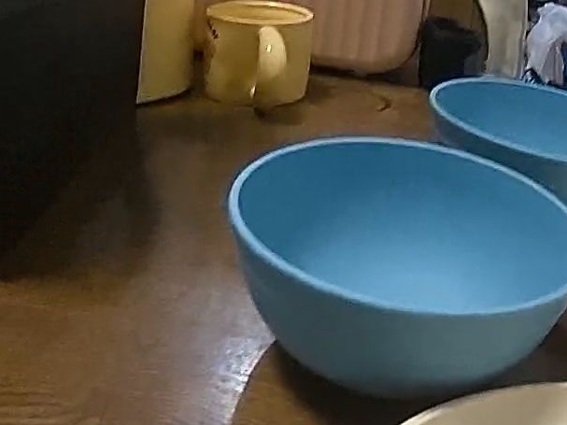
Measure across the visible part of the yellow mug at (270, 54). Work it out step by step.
Real size ≈ 9.3 cm
Opposite edges: (204, 52), (310, 56)
Apparent size = √((310 - 204)² + (56 - 52)²) = 106 px
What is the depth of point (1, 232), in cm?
35.5
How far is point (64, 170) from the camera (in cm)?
42.9
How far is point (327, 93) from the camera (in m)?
0.642
